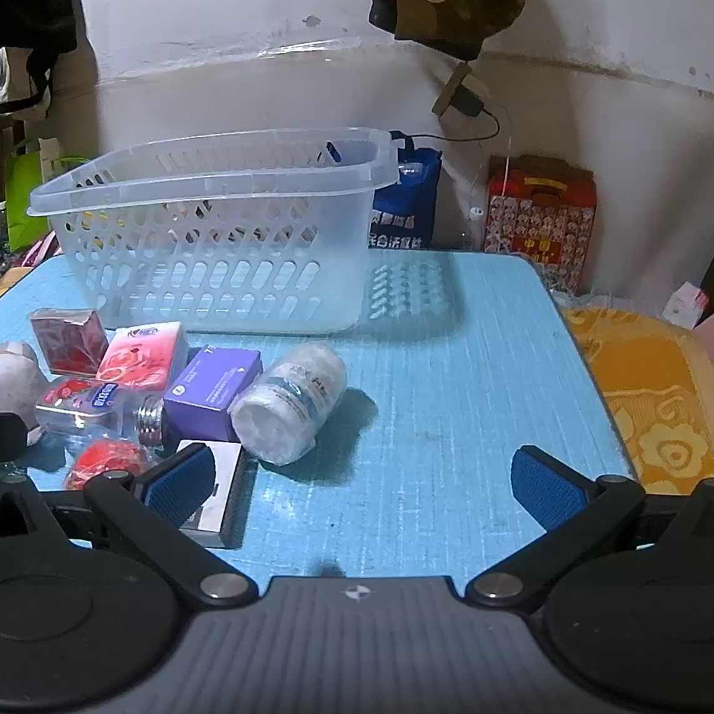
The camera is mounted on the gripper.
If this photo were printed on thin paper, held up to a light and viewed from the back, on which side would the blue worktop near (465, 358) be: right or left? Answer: left
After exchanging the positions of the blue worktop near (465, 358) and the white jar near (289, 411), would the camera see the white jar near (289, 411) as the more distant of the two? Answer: yes
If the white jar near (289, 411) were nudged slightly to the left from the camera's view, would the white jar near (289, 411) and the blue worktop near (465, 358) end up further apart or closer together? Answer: further apart
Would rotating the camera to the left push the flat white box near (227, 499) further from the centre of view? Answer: no
